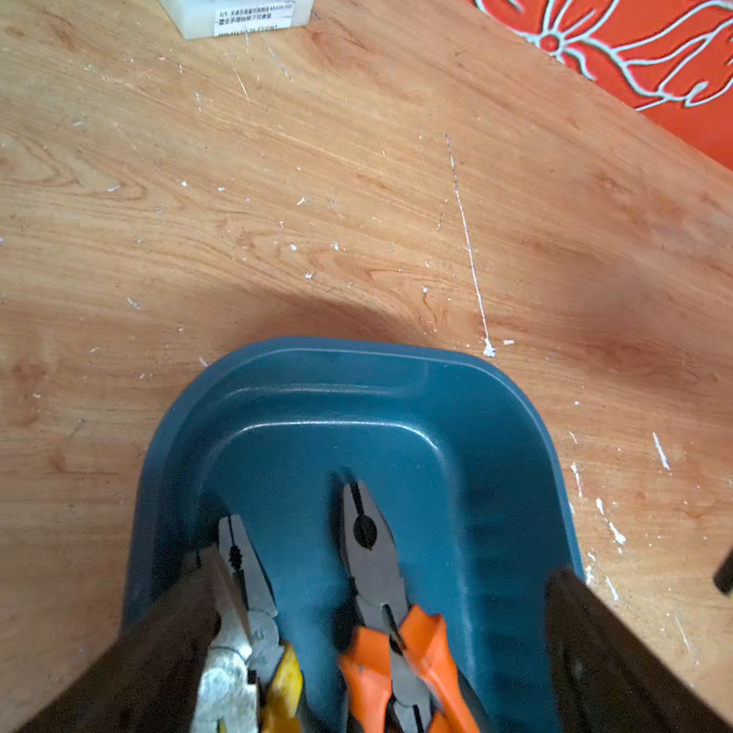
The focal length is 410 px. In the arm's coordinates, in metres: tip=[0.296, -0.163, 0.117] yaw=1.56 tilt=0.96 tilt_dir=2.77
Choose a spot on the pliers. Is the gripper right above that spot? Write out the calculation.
Pliers: at (397, 665)
Where the gripper would land: (270, 568)
Error right in the image ≈ 0.051 m
Error up in the image ≈ -0.034 m
Image right, in the arm's axes = (cos(yaw), sin(yaw)) = (cos(1.56), sin(1.56)) = (0.011, 1.000)
Image up, in the arm's axes = (-sin(yaw), cos(yaw)) = (-1.000, 0.011)
Move = error right × image right + error up × image up = 0.051 × (0.011, 1.000) + (-0.034) × (-1.000, 0.011) = (0.035, 0.051) m
New position = tip + move = (0.296, -0.163) + (0.035, 0.051) = (0.331, -0.112) m
Length of the move = √(0.035² + 0.051²) = 0.062 m
Lined up (within 0.02 m)? 0.062 ≥ 0.02, so no
